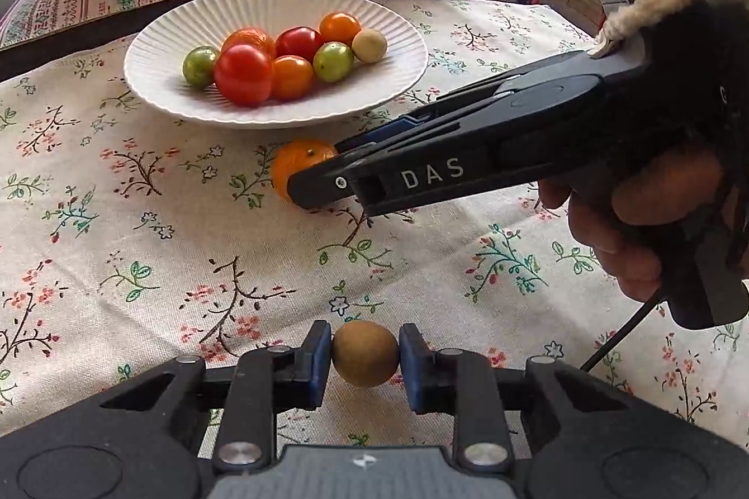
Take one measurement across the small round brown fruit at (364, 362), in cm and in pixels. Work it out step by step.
Physical size ≈ 2.5 cm
Endpoints: (362, 388), (368, 320)
Size in the image = √((368 - 362)² + (388 - 320)²) = 68 px
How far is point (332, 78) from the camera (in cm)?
27.0
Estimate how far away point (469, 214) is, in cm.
23.2
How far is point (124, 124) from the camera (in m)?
0.251
